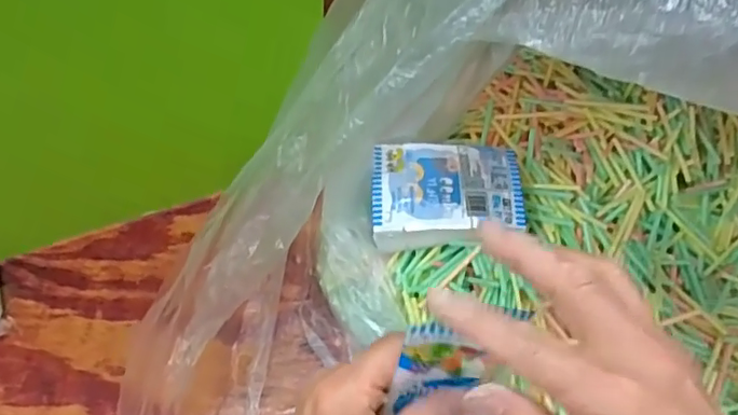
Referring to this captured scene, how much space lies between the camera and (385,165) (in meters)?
0.435

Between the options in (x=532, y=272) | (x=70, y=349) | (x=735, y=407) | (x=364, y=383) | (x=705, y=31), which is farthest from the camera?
(x=70, y=349)

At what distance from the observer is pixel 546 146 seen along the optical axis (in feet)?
1.561

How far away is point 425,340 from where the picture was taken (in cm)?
27.1

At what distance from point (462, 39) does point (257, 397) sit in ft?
0.961

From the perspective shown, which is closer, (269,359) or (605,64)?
(605,64)

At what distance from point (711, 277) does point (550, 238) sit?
12.1cm

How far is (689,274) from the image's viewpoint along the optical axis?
43.7 cm

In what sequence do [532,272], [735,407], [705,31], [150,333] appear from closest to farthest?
[705,31], [532,272], [150,333], [735,407]

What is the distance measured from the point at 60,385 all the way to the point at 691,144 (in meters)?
0.489

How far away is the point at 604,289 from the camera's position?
25.1 cm

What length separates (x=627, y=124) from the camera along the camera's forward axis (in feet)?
1.505

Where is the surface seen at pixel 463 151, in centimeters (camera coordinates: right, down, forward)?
(6.8, -4.1, 44.0)

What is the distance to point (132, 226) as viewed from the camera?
49.2cm

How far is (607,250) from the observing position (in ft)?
1.402

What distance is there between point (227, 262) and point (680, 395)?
0.231 meters

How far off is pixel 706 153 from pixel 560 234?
0.134 metres

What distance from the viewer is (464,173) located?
0.430 metres

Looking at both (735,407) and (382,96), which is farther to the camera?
(735,407)

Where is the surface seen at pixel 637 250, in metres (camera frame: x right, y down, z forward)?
(0.187, 0.030, 0.424)

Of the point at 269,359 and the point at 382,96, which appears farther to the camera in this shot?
the point at 269,359

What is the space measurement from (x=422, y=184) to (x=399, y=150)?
1.32 inches

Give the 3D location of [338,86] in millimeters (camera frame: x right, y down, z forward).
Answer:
(-15, -58, 293)
